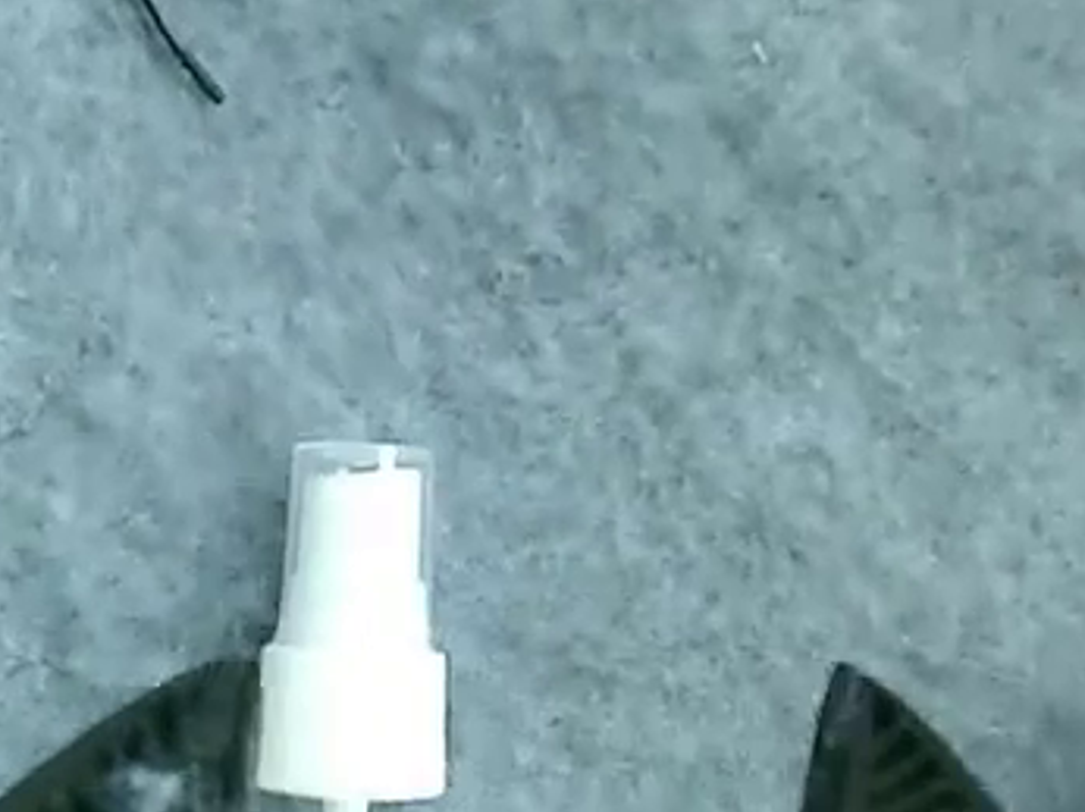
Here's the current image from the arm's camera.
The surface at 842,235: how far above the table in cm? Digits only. 0.0
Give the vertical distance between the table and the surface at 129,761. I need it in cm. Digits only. 7.0
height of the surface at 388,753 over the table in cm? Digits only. 1.9
